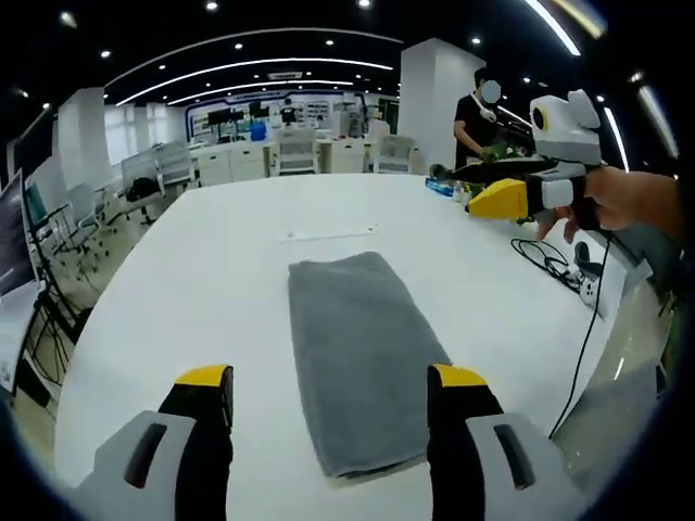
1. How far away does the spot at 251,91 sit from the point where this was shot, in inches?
183.6 inches
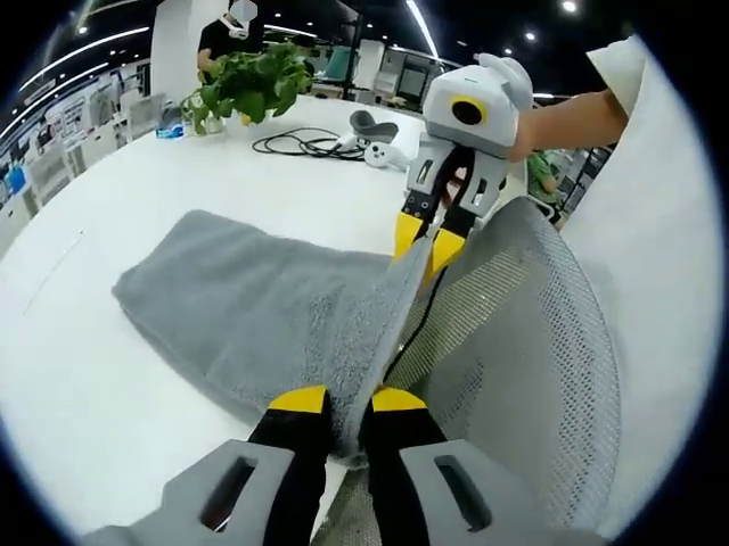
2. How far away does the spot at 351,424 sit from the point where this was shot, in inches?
3.4 inches
